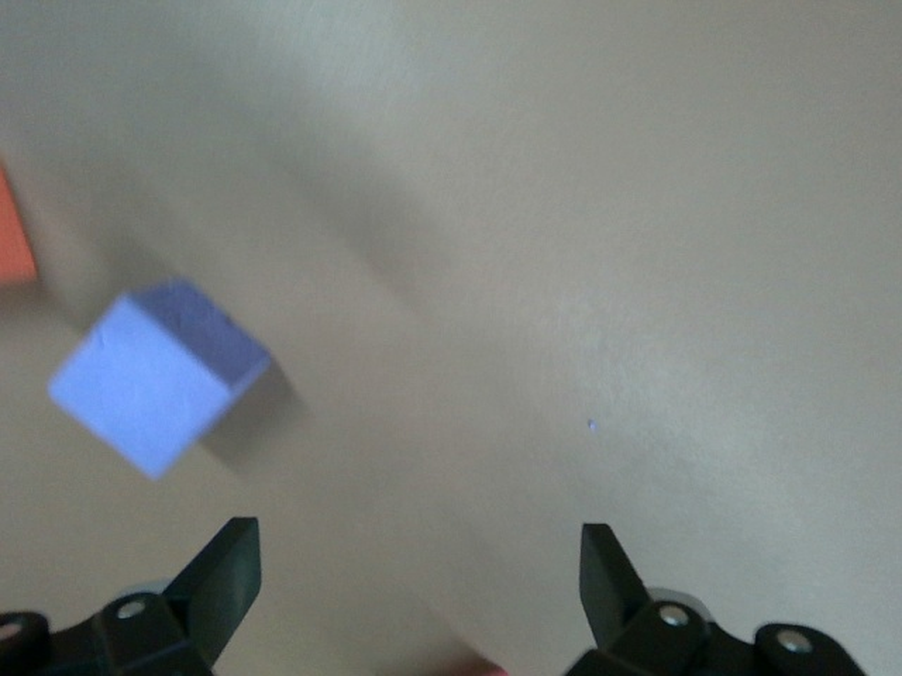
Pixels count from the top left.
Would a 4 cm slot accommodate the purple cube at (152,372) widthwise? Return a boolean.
False

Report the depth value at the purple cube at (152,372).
Close to 9.3 in.

